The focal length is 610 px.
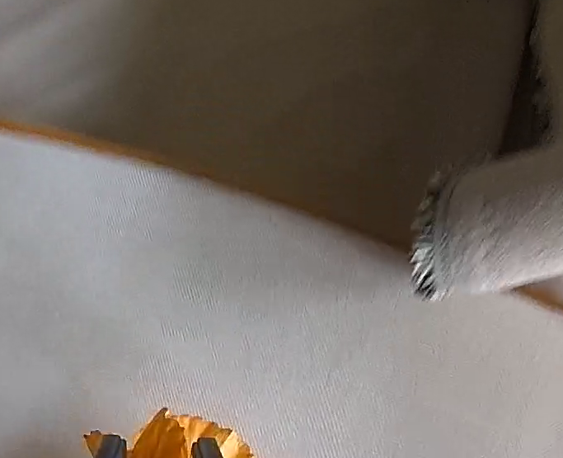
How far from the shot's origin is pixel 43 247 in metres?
0.242

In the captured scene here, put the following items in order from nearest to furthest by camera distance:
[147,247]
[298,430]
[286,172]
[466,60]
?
[298,430], [147,247], [286,172], [466,60]

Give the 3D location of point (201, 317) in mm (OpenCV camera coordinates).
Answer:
(-30, 33, 227)

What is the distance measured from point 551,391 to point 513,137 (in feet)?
0.576

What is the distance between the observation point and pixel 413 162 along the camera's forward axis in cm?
33.7

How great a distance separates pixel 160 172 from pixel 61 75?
0.165m

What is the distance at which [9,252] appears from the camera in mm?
243

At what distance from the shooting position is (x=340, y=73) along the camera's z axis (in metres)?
0.359

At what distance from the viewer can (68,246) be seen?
242 mm

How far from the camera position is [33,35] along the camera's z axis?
0.386 m

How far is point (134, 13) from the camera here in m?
0.385

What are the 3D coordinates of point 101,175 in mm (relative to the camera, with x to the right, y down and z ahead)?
(-76, -24, 255)

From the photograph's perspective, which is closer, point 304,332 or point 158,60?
point 304,332

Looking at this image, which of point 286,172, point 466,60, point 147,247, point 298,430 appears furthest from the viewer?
point 466,60

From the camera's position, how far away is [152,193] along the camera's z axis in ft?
0.818

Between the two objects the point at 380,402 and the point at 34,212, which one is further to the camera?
the point at 34,212

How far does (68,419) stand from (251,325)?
0.255ft

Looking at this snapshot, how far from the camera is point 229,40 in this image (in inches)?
14.62

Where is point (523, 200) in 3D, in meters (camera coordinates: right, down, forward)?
(0.070, -0.009, 0.168)

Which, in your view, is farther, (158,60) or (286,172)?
(158,60)

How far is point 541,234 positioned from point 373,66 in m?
0.218

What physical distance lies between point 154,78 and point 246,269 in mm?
178

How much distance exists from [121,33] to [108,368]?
0.244m
